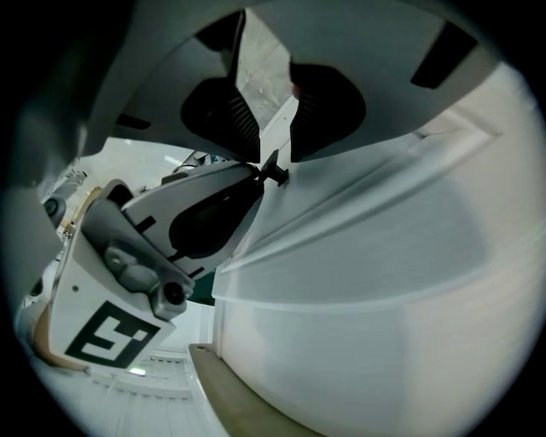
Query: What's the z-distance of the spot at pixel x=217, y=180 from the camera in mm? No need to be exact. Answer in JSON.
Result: {"answer_mm": 78}
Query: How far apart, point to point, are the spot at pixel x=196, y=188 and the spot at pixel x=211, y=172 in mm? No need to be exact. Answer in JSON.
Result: {"answer_mm": 13}
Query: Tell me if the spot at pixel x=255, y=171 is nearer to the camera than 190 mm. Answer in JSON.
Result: {"answer": true}
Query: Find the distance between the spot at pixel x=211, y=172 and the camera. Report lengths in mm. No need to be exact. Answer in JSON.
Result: {"answer_mm": 74}
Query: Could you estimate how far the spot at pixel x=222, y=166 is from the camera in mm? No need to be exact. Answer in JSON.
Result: {"answer_mm": 82}
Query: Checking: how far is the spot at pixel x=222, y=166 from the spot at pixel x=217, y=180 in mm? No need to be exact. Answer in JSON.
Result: {"answer_mm": 12}
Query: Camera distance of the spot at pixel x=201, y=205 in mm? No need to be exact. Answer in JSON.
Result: {"answer_mm": 75}
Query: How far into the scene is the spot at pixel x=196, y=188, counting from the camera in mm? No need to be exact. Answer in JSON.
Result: {"answer_mm": 69}
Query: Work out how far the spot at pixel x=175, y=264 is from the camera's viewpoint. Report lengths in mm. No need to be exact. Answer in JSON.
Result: {"answer_mm": 77}
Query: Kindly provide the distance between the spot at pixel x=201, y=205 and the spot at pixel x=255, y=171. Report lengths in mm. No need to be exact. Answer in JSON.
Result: {"answer_mm": 50}
